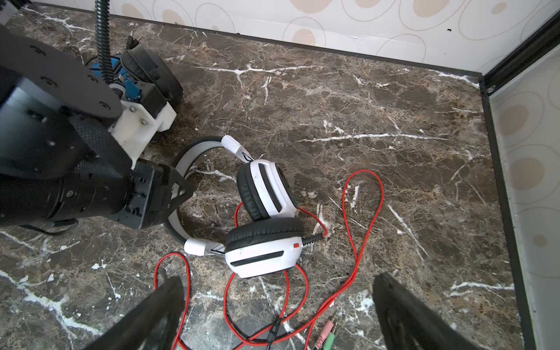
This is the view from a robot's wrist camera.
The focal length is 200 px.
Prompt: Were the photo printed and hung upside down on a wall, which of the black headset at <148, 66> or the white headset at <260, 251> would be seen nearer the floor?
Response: the black headset

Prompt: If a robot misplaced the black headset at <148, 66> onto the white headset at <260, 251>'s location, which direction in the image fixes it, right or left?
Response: left

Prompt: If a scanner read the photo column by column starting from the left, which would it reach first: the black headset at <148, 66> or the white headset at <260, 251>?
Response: the black headset

